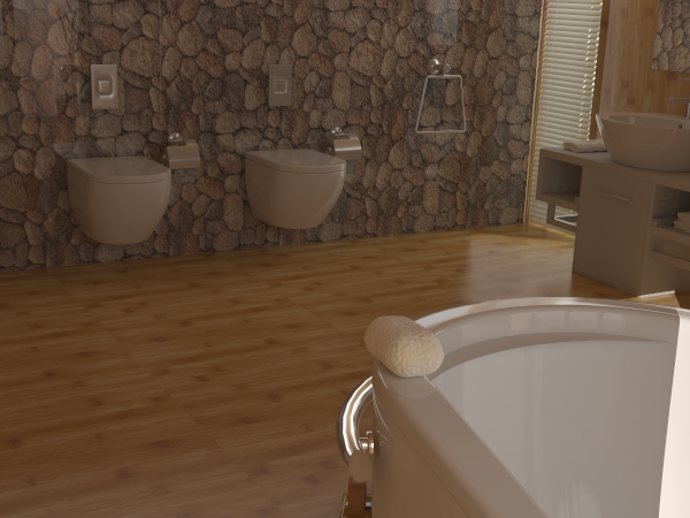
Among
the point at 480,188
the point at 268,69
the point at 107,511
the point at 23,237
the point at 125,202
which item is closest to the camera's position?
the point at 107,511

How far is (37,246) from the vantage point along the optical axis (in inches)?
186

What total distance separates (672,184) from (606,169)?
0.41 m

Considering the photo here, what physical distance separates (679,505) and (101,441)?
1680 mm

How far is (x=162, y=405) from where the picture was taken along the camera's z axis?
3272 millimetres

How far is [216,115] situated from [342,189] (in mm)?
708

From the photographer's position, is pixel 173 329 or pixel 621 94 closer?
pixel 173 329

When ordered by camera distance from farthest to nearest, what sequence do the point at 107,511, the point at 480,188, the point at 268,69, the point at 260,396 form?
the point at 480,188 > the point at 268,69 > the point at 260,396 > the point at 107,511

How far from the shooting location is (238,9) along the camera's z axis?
491cm

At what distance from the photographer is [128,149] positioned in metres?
4.82

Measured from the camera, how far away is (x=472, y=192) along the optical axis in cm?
585

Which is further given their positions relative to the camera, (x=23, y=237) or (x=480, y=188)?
(x=480, y=188)

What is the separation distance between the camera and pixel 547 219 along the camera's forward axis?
17.2 ft

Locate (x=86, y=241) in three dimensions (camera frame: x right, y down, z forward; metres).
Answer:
(-1.21, -0.08, 4.83)

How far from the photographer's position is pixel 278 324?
162 inches

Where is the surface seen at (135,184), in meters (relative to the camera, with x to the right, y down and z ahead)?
(-0.89, -0.31, 4.34)

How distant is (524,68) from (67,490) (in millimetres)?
3967

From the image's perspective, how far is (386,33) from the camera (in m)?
5.34

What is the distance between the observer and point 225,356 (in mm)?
3731

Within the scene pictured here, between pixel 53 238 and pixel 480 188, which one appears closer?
pixel 53 238

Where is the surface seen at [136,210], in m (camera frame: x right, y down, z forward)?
(-0.90, -0.21, 4.41)

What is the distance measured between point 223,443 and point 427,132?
2855 millimetres

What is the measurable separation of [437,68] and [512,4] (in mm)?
625
